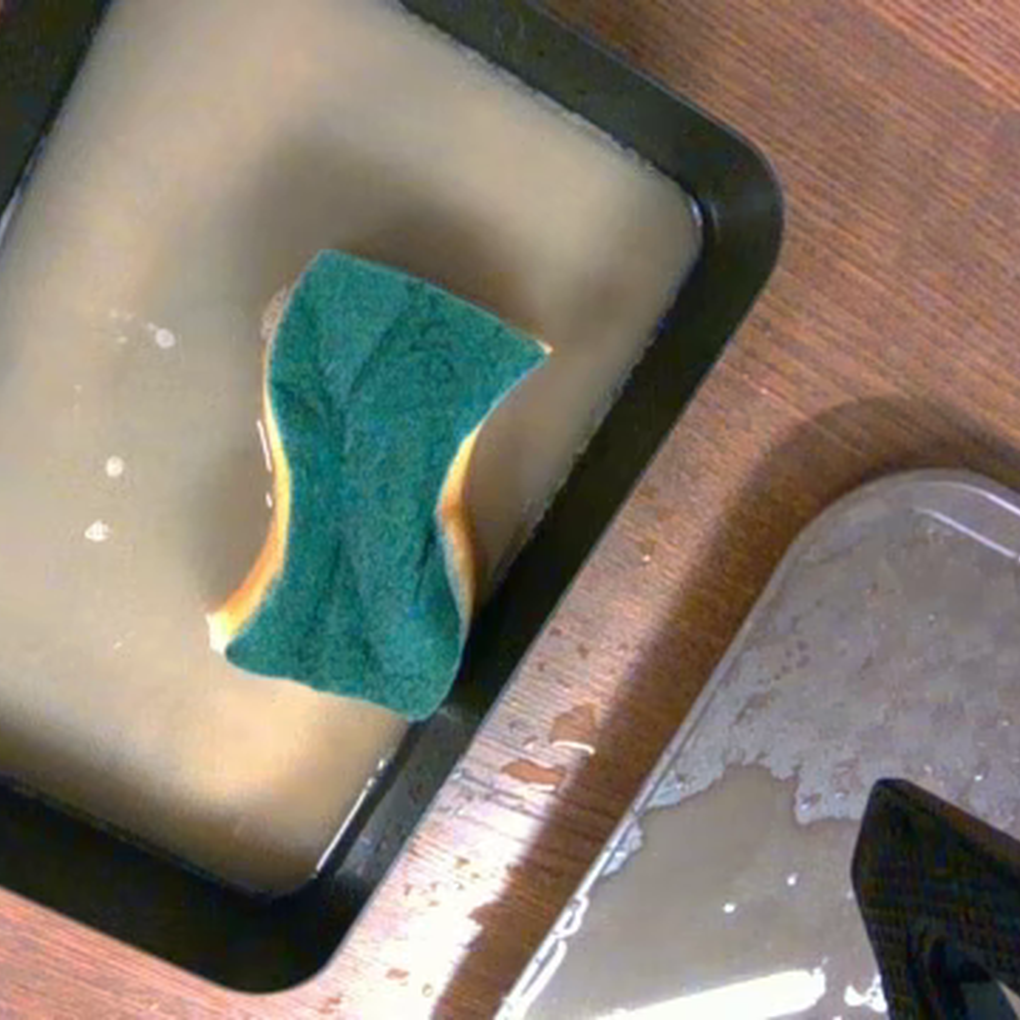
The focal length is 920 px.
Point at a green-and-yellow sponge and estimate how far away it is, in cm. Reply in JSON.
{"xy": [366, 468], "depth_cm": 24.5}
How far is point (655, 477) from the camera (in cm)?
28.1
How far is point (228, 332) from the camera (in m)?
0.264
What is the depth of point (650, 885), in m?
0.313
